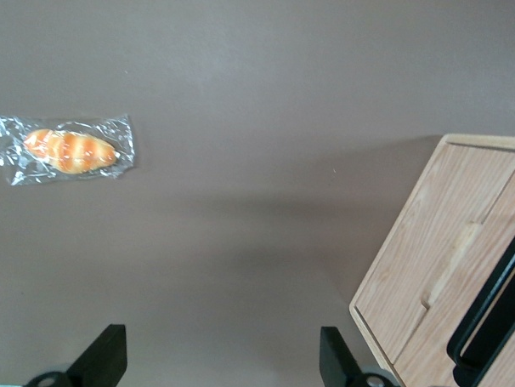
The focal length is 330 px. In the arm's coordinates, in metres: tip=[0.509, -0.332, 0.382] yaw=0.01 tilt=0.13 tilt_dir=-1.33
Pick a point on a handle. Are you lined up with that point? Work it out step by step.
Handle: at (489, 319)
Spot straight below the gripper: (228, 171)
Error right in the image ≈ 0.248 m
Error up in the image ≈ -0.096 m
Image right, in the arm's axes = (cos(yaw), sin(yaw)) = (cos(0.01), sin(0.01)) = (1.000, 0.010)
Image up, in the arm's axes = (-sin(yaw), cos(yaw)) = (-0.010, 1.000)
Move = error right × image right + error up × image up = 0.248 × (1.000, 0.010) + (-0.096) × (-0.010, 1.000) = (0.249, -0.094) m
Goal = tip + move = (0.509, -0.332) + (0.249, -0.094) = (0.758, -0.426) m
Distance to move = √(0.249² + (-0.094)²) = 0.266 m
Lined up (within 0.02 m)? 0.266 ≥ 0.02, so no
